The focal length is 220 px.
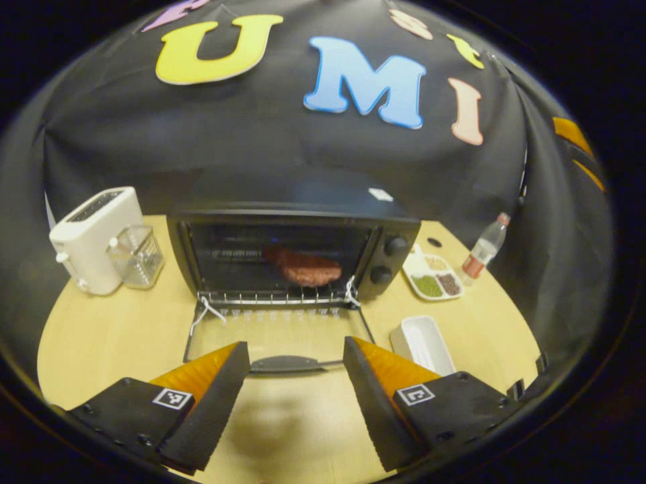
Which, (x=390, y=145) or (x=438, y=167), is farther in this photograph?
(x=438, y=167)

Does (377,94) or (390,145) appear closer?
(377,94)

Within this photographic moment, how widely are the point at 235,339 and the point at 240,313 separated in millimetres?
56

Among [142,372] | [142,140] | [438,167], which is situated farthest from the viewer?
[438,167]

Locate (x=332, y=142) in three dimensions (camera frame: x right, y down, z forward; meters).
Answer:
(0.032, -0.293, 0.504)

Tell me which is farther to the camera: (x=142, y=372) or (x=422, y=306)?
(x=422, y=306)

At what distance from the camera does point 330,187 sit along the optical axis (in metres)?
0.345

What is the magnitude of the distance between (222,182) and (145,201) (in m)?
0.398

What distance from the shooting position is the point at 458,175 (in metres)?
0.640

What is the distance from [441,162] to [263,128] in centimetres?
56.3

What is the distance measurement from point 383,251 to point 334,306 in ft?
0.450

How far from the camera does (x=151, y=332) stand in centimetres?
24.1

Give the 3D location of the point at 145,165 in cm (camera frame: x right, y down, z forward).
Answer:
(-47.1, -24.7, 40.3)

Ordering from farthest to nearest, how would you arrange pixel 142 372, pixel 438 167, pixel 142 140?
pixel 438 167 → pixel 142 140 → pixel 142 372

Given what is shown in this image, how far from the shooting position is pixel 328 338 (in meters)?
0.311

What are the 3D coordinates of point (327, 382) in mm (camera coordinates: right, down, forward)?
(15, 223, 244)

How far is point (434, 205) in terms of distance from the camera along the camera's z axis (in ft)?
2.315

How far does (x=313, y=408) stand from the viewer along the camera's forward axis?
20.3cm

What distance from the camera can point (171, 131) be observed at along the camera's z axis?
37.4 centimetres

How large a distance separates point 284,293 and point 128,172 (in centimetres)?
58.5

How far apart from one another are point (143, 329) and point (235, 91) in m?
0.605

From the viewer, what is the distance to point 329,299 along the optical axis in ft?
1.149

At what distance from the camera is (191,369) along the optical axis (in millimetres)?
83
